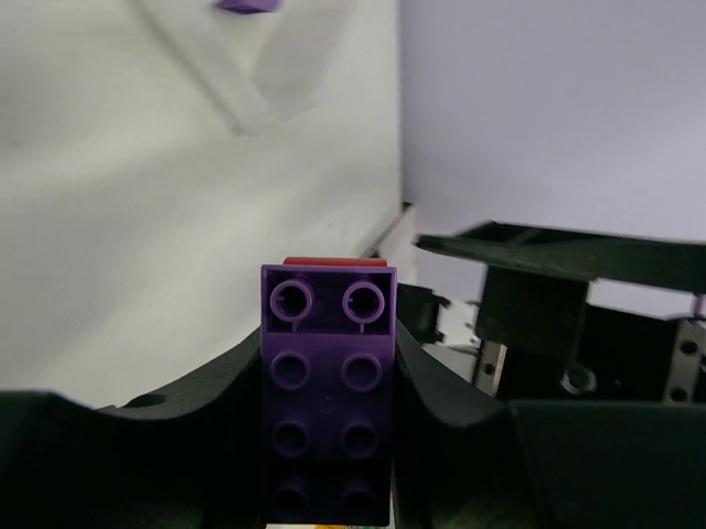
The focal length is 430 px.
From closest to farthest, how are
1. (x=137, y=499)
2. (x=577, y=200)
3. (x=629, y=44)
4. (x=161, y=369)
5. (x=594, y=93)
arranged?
1. (x=137, y=499)
2. (x=161, y=369)
3. (x=629, y=44)
4. (x=594, y=93)
5. (x=577, y=200)

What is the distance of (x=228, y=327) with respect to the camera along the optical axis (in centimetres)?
40.8

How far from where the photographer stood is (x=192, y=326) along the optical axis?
1.198 feet

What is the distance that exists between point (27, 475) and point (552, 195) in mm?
810

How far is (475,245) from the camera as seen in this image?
0.538 ft

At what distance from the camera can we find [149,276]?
317 mm

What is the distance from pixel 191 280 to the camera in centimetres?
35.4

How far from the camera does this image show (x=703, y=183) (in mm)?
631

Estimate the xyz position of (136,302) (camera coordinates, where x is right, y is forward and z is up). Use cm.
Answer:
(-15.6, 31.0, -2.6)

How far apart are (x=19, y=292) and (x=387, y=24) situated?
0.54m

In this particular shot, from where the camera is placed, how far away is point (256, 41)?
365 mm

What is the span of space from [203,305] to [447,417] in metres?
0.34

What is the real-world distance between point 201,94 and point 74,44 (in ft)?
0.31

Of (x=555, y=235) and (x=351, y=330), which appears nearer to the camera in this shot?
(x=351, y=330)

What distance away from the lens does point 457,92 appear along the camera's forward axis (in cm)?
72.8

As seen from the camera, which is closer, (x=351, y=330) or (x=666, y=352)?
(x=351, y=330)

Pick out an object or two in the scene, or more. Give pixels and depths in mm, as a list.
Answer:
- purple studded plastic brick [329,420]: 98 mm

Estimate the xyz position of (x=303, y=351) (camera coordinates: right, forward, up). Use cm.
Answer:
(-1.1, 9.7, -1.9)
